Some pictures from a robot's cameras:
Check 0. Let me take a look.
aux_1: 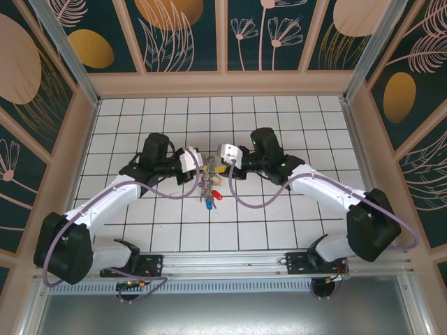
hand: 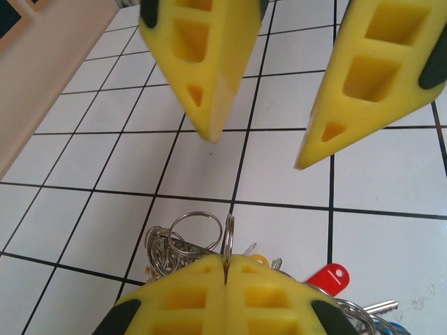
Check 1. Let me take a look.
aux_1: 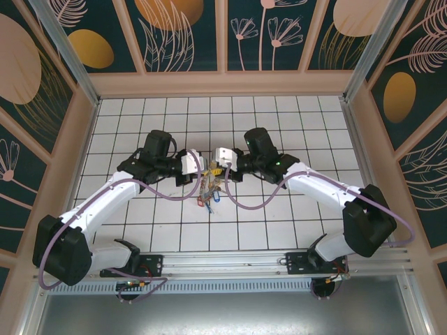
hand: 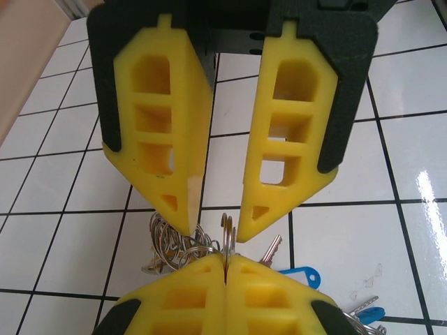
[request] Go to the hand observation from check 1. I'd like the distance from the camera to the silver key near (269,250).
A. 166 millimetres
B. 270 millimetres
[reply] B.
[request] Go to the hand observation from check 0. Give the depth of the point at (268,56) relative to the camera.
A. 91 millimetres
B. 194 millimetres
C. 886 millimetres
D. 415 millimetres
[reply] D.
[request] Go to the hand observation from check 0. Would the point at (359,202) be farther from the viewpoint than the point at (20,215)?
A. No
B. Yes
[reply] A.
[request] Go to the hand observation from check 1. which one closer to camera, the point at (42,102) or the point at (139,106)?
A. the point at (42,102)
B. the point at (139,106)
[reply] B.
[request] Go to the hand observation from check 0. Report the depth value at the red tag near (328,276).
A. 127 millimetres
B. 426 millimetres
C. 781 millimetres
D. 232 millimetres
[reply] D.
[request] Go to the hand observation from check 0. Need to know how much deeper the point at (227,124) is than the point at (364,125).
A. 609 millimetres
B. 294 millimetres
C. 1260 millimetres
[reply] B.
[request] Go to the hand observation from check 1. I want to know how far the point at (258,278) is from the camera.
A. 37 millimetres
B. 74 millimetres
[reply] B.
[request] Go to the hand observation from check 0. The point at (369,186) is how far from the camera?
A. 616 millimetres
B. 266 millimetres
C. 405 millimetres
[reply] B.
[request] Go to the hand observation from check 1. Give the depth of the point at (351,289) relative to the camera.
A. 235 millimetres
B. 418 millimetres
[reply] A.
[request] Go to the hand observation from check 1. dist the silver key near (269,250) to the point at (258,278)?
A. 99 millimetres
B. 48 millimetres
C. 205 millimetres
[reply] C.
